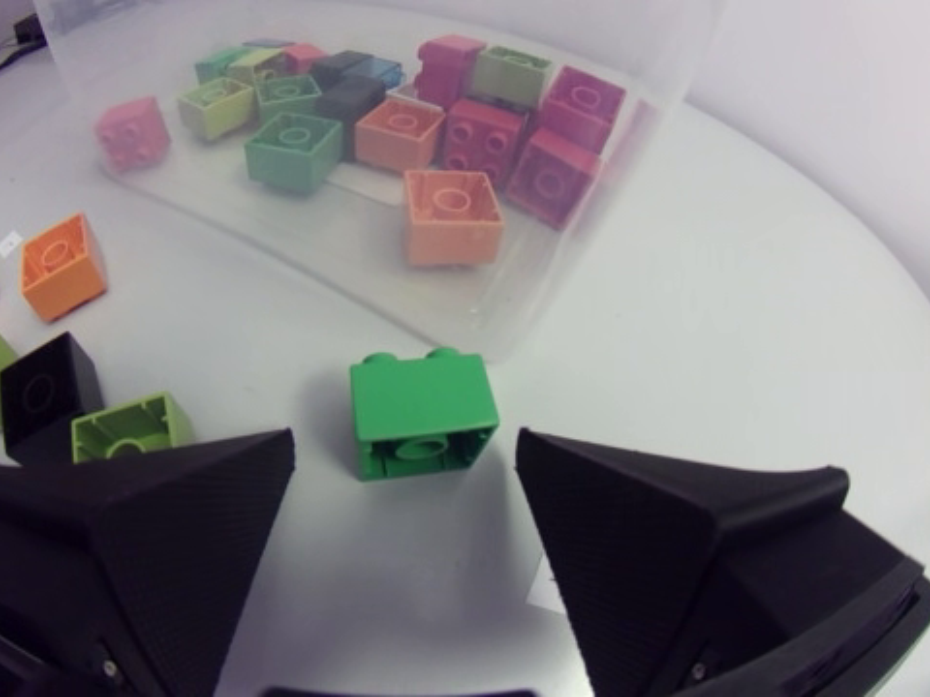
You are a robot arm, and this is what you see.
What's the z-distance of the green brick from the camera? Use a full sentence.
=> Along the camera's viewing axis, the green brick is 9.4 centimetres out.
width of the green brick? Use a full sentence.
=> In reality, the green brick is 3.1 centimetres wide.
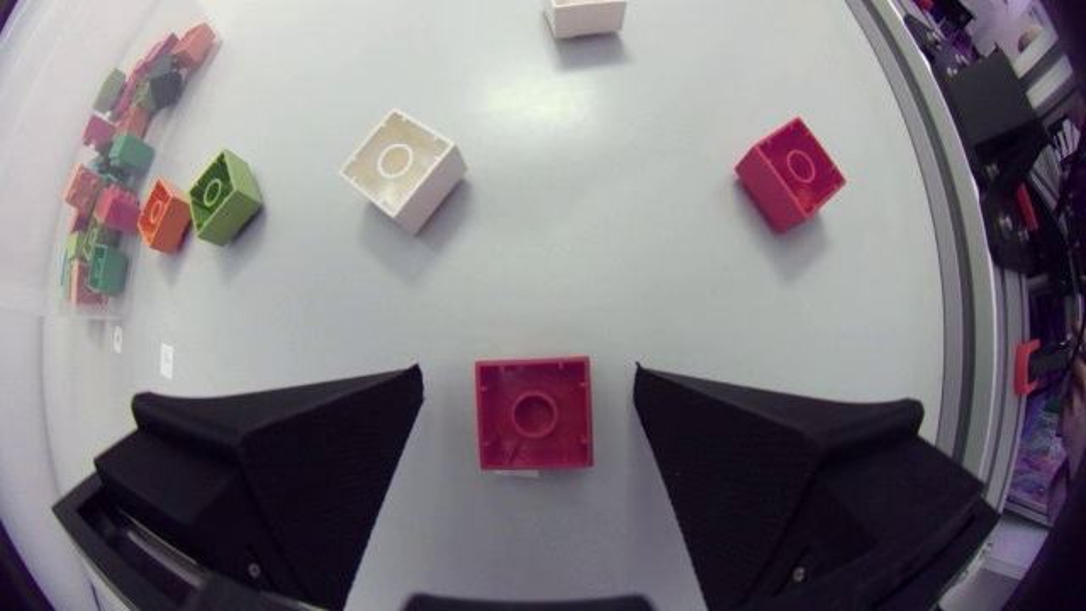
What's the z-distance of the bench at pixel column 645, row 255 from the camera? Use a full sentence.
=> Along the camera's viewing axis, the bench is 12.9 centimetres out.
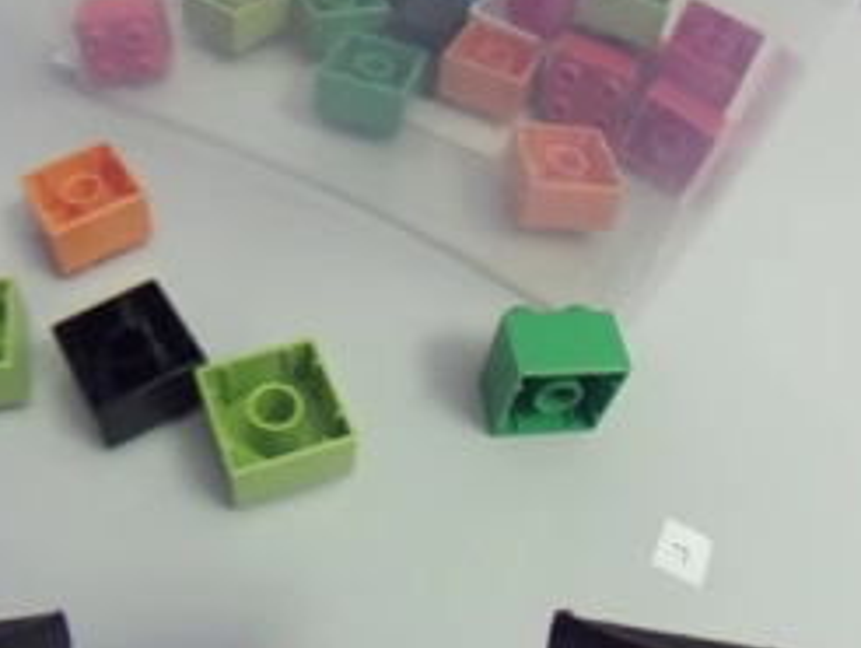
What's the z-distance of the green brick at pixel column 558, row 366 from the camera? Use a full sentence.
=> Along the camera's viewing axis, the green brick at pixel column 558, row 366 is 19.0 centimetres out.
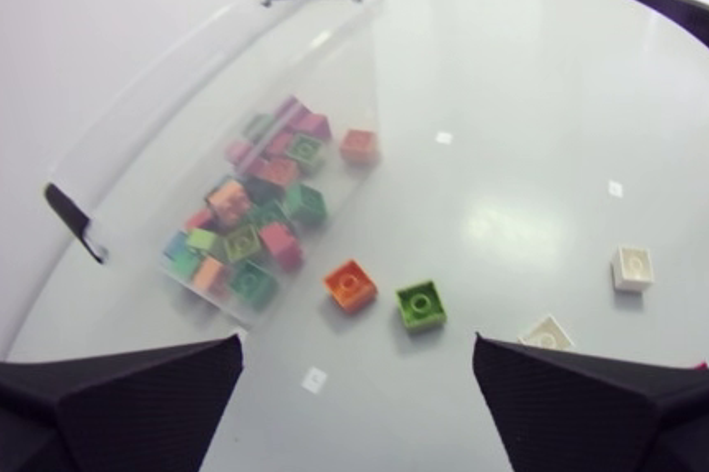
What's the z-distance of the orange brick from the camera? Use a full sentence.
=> Along the camera's viewing axis, the orange brick is 30.4 centimetres out.
